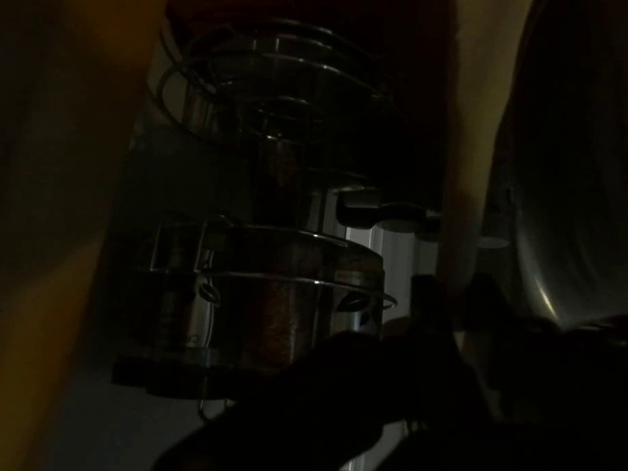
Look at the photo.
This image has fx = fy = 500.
(1) Does the wooden spoon at column 481, row 81 or the surface at column 211, row 300 sit farther from the camera? Tell me briefly.
Solution: The surface at column 211, row 300 is deeper.
(2) which one closer to camera, the surface at column 199, row 117 or the surface at column 523, row 228? Tell me briefly.
Solution: Closer: the surface at column 523, row 228
(3) Which has the larger depth value, the surface at column 312, row 53 or the surface at column 608, row 182? Tell me briefly.
Solution: Looks like the surface at column 312, row 53.
(4) Where along the depth axis is the surface at column 387, row 79, counting from the camera? Tell me briefly.
Solution: Approximately 330 mm.
(5) From this vantage point, how far off is the surface at column 157, row 190? Tell me briefly.
Solution: Maybe 337 mm.
